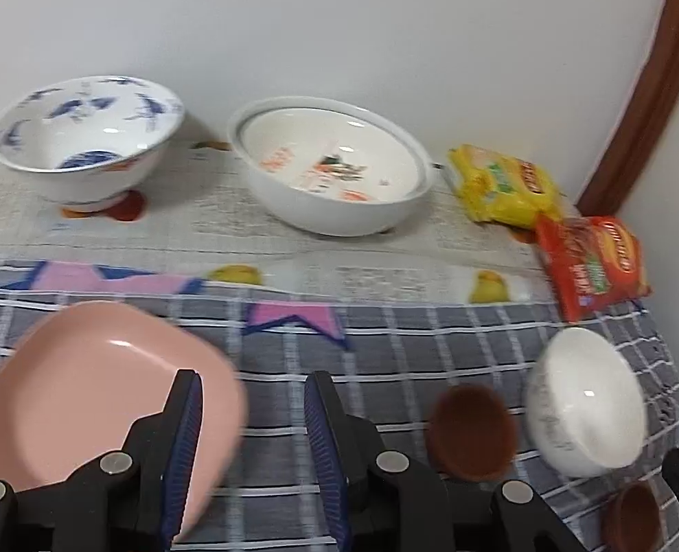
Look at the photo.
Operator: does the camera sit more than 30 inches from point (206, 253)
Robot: Nope.
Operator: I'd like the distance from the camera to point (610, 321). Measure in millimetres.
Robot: Approximately 436 millimetres.
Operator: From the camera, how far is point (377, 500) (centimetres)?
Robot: That's 7.3 centimetres.
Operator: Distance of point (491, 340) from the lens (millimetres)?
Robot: Depth: 358 millimetres.
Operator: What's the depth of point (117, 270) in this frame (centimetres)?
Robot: It's about 29.0 centimetres away.
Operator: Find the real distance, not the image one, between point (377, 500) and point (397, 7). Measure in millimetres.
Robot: 469 millimetres or so.
